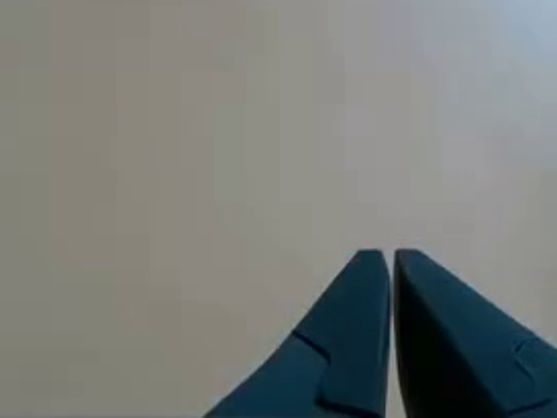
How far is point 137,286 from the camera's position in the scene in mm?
242

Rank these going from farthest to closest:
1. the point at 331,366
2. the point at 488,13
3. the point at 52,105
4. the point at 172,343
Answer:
the point at 488,13
the point at 52,105
the point at 172,343
the point at 331,366

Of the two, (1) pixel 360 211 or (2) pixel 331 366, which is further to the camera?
(1) pixel 360 211

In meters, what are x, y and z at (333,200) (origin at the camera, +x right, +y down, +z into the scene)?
(0.023, -0.004, 0.276)

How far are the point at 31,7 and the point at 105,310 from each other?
0.566ft

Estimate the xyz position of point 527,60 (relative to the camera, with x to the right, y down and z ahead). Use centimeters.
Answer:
(13.8, -8.2, 35.3)

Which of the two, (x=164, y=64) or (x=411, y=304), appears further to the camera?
(x=164, y=64)

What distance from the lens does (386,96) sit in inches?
12.57

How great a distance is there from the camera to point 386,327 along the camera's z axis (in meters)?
0.077

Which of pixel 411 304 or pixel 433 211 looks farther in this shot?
pixel 433 211

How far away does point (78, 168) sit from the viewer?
271 mm

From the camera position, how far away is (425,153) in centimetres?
29.8

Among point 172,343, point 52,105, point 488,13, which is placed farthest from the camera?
point 488,13

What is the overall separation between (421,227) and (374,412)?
22.1cm

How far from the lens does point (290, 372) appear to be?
6.7 cm

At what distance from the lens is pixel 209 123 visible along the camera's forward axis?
295mm

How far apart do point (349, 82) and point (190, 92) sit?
0.253 feet

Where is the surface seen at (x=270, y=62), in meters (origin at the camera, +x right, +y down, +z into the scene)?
(-0.003, -0.072, 0.325)

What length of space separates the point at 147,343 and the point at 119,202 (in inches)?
2.39

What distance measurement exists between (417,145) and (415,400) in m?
0.225

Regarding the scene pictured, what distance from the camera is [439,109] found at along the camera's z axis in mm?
318

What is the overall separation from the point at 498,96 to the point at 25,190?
22.5 centimetres

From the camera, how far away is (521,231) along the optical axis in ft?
0.908
